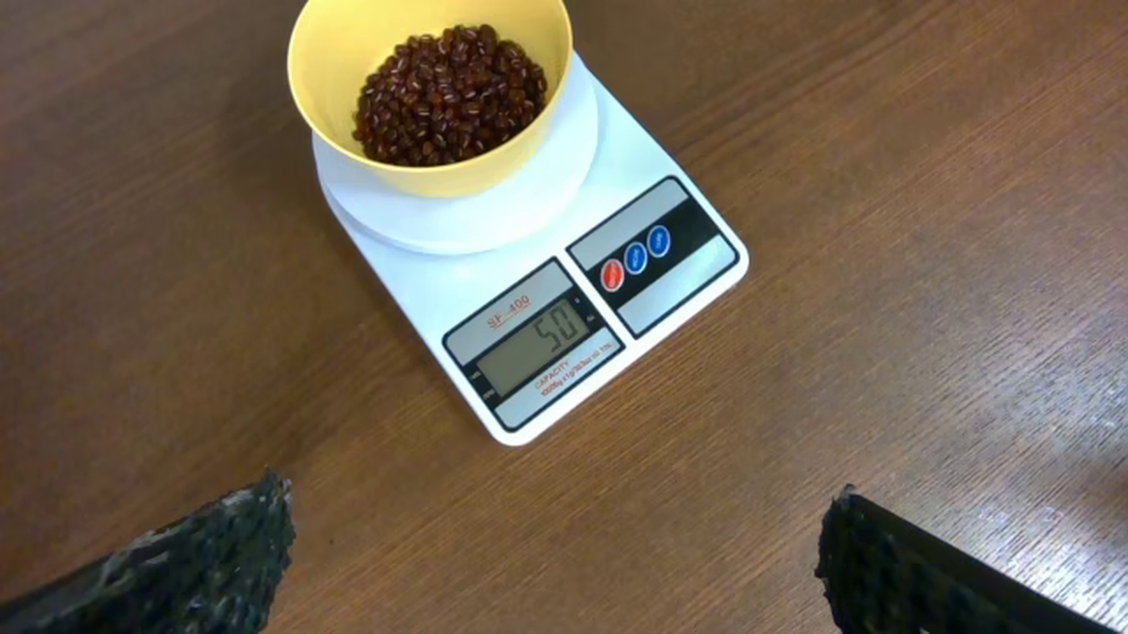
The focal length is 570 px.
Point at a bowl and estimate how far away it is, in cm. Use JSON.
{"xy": [441, 176], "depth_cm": 22.7}
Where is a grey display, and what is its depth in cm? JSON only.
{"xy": [536, 344], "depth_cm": 26.9}
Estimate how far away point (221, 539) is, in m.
0.076
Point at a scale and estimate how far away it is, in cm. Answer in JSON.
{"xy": [707, 280], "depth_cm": 27.9}
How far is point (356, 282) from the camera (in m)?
0.301
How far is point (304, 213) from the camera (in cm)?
31.4
